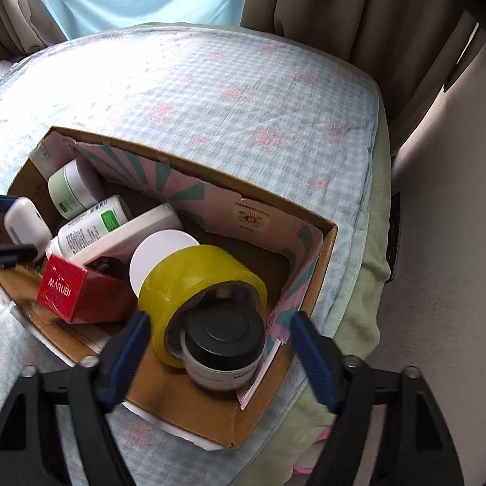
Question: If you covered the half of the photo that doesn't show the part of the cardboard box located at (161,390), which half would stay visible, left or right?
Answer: left

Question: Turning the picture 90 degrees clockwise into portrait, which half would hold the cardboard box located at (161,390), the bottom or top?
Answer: top

